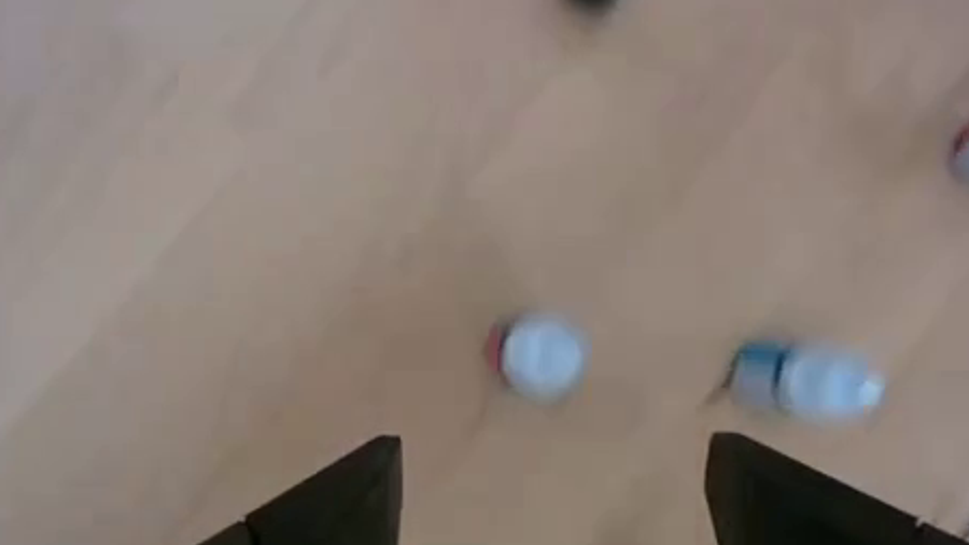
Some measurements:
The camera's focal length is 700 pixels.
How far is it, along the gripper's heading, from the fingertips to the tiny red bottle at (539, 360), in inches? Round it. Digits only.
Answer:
2
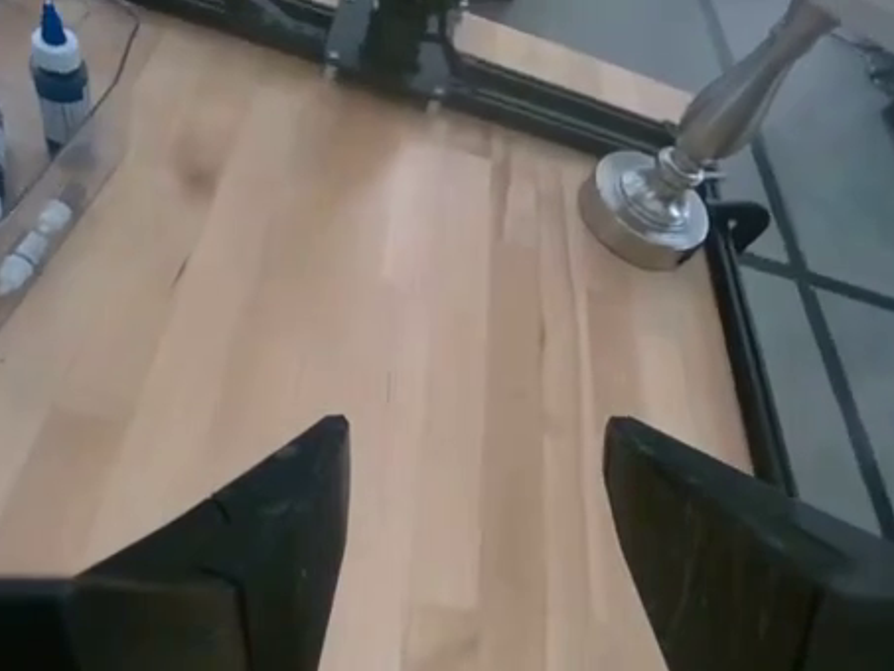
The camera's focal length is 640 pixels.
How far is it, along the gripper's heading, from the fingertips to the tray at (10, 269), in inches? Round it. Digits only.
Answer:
12
